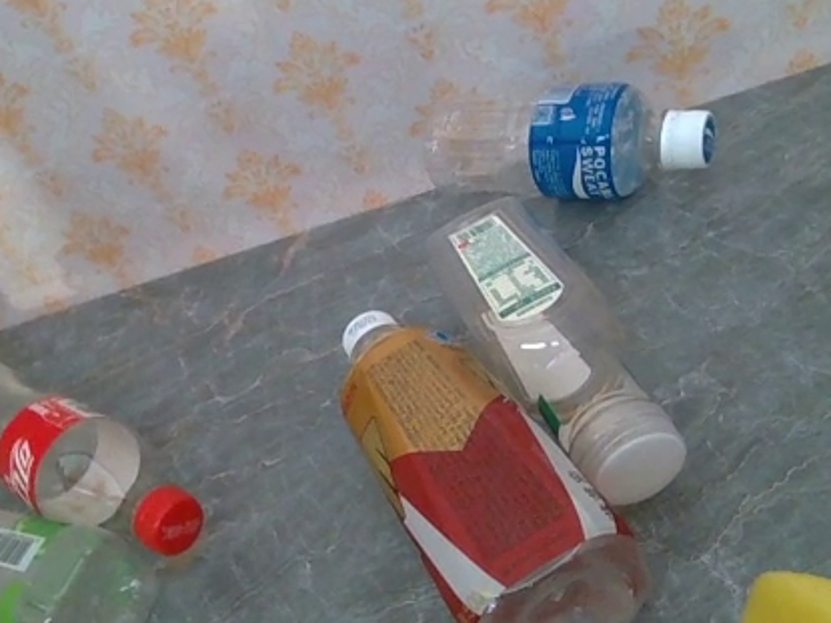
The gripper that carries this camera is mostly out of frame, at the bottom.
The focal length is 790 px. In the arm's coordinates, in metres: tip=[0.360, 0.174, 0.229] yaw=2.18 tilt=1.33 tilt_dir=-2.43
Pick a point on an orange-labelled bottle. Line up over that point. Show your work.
Orange-labelled bottle: pixel (491, 503)
Spot straight below the gripper: below the image
Error right in the image ≈ -0.011 m
Error up in the image ≈ 0.114 m
Image right, in the arm's axes = (cos(yaw), sin(yaw)) = (cos(2.18), sin(2.18)) = (-0.572, 0.820)
Image up, in the arm's axes = (-sin(yaw), cos(yaw)) = (-0.820, -0.572)
Move = error right · image right + error up · image up = -0.011 · (-0.572, 0.820) + 0.114 · (-0.820, -0.572) = (-0.087, -0.074) m
New position = tip + move = (0.360, 0.174) + (-0.087, -0.074) = (0.273, 0.100) m
Length of the move = √((-0.087)² + (-0.074)²) = 0.114 m
Lined up to begin with (within 0.02 m)? 0.114 ≥ 0.02, so no
